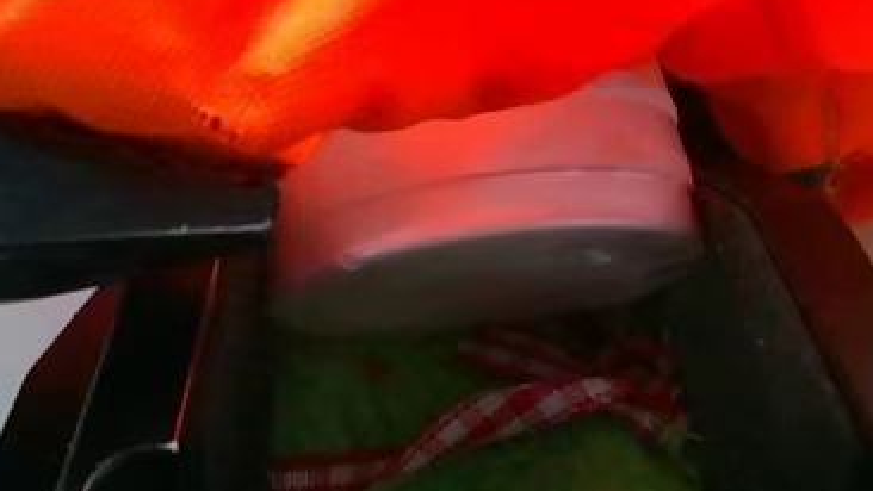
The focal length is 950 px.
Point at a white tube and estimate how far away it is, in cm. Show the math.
Pixel: (483, 196)
Opposite edges: (276, 260), (689, 174)
Size in the image = √((689 - 276)² + (260 - 174)²) = 422 px
Actual size ≈ 3.3 cm
Depth = focal length · actual size / size in the image = 950 · 3.3 / 422 = 7.4 cm
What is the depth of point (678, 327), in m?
0.081
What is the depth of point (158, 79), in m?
0.054
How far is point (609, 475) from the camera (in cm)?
8.1
